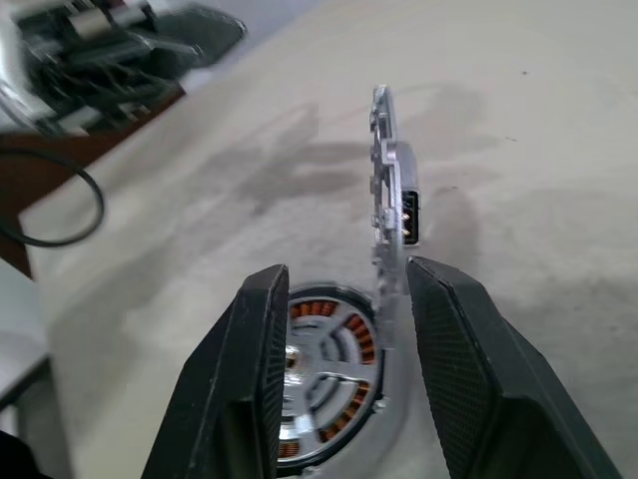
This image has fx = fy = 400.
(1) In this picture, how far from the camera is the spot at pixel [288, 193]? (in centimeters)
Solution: Roughly 32 cm.
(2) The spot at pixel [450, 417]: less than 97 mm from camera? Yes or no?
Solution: Yes.
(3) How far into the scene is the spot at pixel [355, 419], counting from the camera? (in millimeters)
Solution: It's roughly 158 mm from the lens.
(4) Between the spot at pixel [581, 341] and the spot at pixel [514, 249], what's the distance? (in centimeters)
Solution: Somewhere around 5 cm.
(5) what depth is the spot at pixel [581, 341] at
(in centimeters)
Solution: Looks like 16 cm.
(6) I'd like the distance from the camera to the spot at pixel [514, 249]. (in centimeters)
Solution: The spot at pixel [514, 249] sits about 20 cm away.
